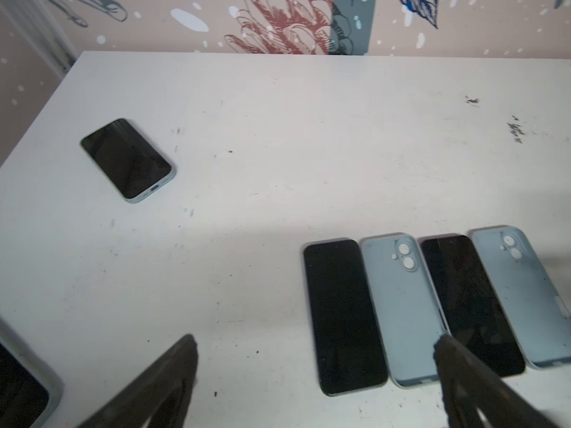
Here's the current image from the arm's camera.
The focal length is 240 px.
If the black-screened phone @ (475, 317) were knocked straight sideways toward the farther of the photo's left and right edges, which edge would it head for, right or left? left
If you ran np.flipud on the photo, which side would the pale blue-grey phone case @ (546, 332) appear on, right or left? right
